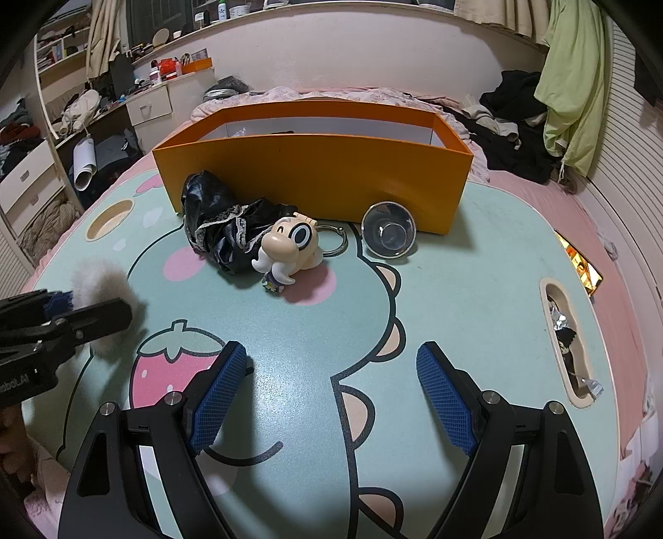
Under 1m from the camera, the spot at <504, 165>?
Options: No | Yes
Yes
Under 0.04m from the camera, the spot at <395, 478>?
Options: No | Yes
No
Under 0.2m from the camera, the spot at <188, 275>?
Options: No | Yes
Yes
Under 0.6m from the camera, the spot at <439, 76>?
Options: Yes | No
No
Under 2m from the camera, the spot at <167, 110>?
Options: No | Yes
Yes
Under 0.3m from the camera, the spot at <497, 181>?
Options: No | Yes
No
